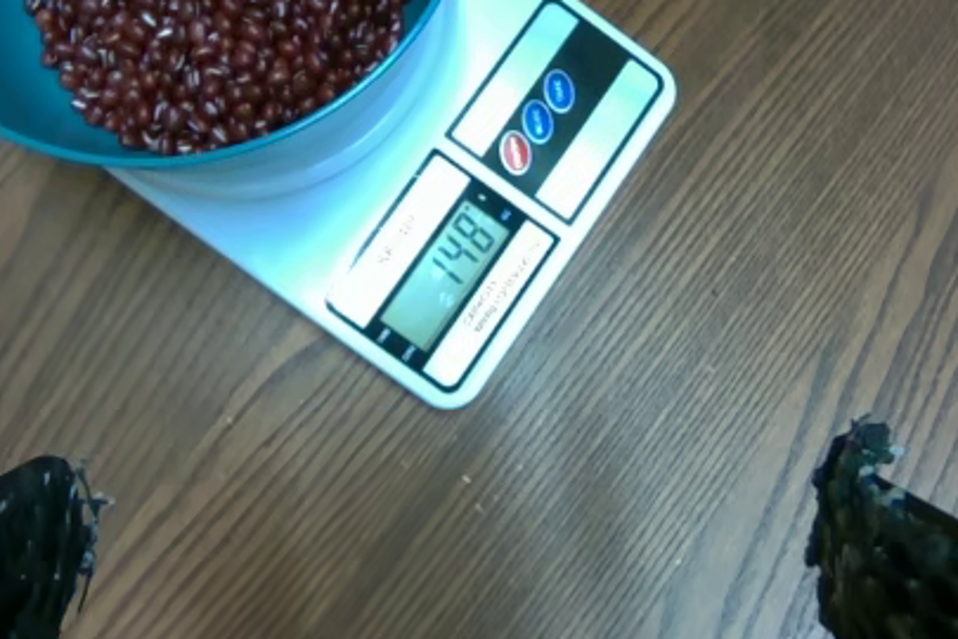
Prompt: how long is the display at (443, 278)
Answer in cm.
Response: about 5.1 centimetres

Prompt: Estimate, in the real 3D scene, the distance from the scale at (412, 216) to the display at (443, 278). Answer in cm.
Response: about 2.4 centimetres

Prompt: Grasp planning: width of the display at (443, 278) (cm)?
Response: about 2.1 centimetres

